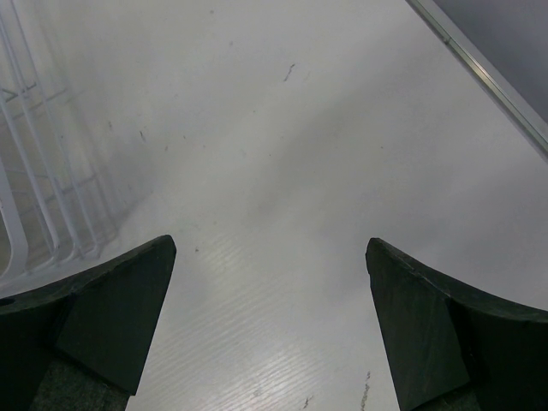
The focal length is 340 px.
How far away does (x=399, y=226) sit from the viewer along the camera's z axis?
0.907 ft

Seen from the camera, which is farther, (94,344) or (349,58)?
(349,58)

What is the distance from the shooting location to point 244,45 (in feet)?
1.019

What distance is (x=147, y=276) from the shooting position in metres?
0.122

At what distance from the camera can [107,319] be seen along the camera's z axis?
0.312 feet

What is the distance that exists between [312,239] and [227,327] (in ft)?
0.345

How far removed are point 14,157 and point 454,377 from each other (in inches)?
16.03

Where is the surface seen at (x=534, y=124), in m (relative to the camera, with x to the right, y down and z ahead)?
(0.214, -0.067, 0.280)

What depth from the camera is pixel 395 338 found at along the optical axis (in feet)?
0.367

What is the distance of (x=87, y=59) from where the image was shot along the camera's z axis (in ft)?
1.086

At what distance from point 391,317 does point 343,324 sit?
0.171 m

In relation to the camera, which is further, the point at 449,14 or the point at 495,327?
the point at 449,14

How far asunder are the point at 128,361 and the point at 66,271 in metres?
0.257

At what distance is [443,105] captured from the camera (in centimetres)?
28.1

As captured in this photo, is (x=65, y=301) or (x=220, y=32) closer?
(x=65, y=301)

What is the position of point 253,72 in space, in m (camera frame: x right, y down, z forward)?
(-0.025, -0.120, 0.307)

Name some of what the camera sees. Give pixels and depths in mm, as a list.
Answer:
- table [300, 129]: 296 mm

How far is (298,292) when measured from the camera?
0.283m
